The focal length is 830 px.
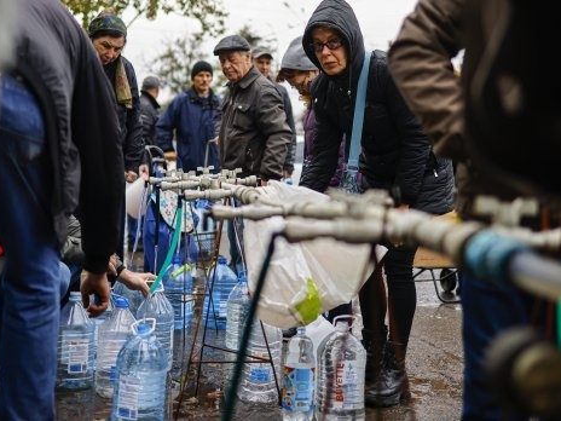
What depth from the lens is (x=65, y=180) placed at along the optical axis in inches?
107

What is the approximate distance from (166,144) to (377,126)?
20.9ft

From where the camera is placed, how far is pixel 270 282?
138 inches

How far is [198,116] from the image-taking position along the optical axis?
404 inches

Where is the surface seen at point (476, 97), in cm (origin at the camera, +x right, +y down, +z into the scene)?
(30, -18, 129)

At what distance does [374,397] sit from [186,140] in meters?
6.44

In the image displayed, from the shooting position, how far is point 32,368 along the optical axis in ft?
8.90

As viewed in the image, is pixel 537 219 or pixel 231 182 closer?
pixel 537 219

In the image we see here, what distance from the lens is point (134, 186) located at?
21.8 ft

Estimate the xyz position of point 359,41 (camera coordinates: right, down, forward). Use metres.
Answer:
(0.43, -0.91, 4.51)

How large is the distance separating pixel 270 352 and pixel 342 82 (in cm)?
149

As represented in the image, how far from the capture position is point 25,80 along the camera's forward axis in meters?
2.57

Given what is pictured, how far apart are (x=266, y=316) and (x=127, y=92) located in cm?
403

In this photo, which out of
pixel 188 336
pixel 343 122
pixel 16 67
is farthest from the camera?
pixel 188 336

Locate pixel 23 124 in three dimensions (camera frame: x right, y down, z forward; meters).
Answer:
(-0.80, -0.27, 2.56)

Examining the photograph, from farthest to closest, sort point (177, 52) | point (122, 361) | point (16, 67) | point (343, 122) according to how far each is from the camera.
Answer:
point (177, 52), point (343, 122), point (122, 361), point (16, 67)

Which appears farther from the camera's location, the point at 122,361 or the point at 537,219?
the point at 122,361

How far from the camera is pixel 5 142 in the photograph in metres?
2.57

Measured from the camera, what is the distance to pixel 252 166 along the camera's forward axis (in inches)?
270

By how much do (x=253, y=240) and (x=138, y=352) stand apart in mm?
812

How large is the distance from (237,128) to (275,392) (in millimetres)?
3054

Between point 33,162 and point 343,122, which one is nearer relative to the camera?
point 33,162

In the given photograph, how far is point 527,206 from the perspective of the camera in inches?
63.2
